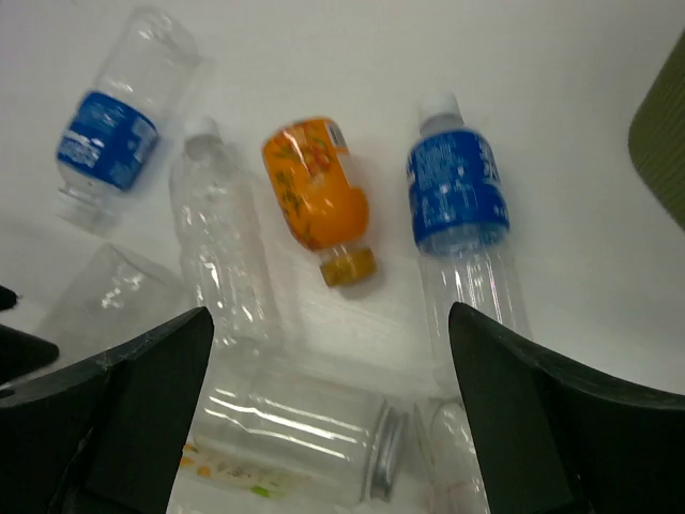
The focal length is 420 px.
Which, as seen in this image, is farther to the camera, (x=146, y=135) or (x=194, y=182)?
(x=146, y=135)

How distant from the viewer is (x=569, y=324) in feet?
0.942

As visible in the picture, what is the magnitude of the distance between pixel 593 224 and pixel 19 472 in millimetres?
336

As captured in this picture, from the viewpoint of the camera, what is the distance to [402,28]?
39.0cm

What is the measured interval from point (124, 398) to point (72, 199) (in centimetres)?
35.1

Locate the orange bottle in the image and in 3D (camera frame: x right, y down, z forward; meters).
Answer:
(316, 193), at (-0.019, -0.046, 0.290)

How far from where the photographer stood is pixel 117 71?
43.8 centimetres

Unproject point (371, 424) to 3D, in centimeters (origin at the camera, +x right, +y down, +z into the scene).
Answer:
(1.6, 9.7, 24.8)

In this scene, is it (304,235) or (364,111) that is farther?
(364,111)

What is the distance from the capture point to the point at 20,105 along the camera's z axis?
0.479 m

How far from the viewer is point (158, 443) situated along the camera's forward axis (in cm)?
10.7

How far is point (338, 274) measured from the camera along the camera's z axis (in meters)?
0.297

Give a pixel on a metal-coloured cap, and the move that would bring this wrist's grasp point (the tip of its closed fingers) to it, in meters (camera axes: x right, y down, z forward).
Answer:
[384,454], offset (0.028, 0.090, 0.087)

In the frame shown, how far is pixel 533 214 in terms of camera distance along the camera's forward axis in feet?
1.032

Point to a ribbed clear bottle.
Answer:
(225,246)

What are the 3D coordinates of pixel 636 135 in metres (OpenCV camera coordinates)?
(0.208, -0.089, 0.298)

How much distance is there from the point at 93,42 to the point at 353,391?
49.3 centimetres

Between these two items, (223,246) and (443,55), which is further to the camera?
(443,55)

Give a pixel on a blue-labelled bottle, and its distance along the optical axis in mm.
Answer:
(460, 203), 264 mm

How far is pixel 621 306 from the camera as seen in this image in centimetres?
28.4

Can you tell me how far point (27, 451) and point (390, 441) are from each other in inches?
8.05
